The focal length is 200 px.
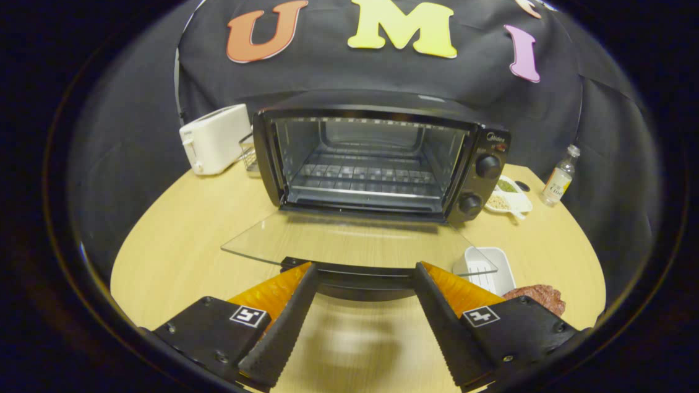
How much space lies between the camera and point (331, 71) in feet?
1.591

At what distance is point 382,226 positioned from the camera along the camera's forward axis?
1.055 feet

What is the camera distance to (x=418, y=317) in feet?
0.584

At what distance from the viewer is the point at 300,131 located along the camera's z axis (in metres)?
0.326

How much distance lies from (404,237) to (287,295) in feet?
0.769

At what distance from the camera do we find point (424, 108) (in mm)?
210

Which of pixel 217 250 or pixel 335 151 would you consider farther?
pixel 335 151

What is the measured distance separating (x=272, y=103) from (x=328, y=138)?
0.286 m

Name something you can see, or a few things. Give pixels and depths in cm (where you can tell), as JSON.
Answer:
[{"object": "wooden table", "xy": [176, 242]}, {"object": "white divided dish", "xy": [511, 195], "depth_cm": 35.2}, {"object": "small clear bottle", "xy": [558, 176]}, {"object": "wire rack", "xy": [363, 181]}]

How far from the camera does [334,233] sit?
0.310 metres

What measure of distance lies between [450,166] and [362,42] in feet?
1.721

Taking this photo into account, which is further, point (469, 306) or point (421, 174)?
point (421, 174)

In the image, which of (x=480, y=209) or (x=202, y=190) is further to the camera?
(x=202, y=190)

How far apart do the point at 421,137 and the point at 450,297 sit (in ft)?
1.337

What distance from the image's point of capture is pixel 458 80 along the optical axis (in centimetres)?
44.9

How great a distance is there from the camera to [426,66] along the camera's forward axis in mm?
444

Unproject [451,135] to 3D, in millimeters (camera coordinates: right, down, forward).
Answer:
(149, -102, 252)

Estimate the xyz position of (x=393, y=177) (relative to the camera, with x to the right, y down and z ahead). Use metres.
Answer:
(0.079, -0.040, 0.355)
